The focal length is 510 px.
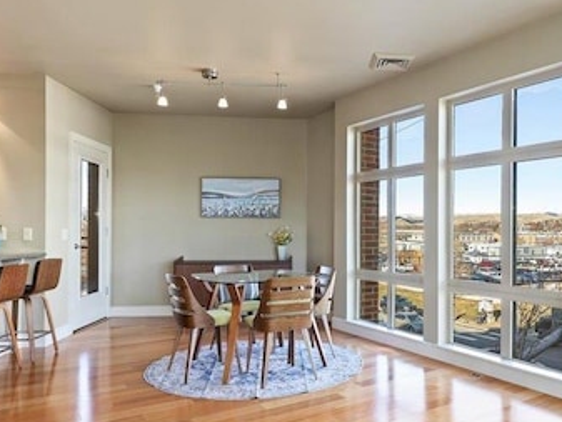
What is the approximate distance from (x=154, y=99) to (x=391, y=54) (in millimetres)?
3185

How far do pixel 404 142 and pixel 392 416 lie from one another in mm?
3090

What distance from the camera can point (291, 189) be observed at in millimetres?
7337

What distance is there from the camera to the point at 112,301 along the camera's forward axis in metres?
7.30

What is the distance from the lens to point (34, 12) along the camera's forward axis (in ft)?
13.2

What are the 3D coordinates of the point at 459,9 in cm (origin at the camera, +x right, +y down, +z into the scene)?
(128, -144, 354)

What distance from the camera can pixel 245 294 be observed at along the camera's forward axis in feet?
17.3

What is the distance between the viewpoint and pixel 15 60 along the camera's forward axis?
5257 mm

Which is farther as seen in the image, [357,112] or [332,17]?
[357,112]

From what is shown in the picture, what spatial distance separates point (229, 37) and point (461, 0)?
189cm

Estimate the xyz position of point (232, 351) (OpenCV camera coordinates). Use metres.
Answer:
(-0.36, 1.12, 4.12)

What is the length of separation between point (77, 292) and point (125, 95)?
2.37 m

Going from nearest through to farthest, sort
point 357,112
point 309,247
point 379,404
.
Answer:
point 379,404, point 357,112, point 309,247

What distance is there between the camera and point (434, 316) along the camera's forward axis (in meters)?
4.68

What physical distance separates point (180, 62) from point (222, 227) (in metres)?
2.83

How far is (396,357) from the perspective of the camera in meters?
4.72

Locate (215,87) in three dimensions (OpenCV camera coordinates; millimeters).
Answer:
(-682, -1366, 5916)

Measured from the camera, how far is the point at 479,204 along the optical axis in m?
4.42

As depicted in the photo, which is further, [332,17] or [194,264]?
[194,264]

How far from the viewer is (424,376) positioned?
4086 mm

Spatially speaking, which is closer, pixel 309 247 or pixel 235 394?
pixel 235 394

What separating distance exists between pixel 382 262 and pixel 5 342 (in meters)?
3.92

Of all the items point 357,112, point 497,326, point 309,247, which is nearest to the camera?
point 497,326
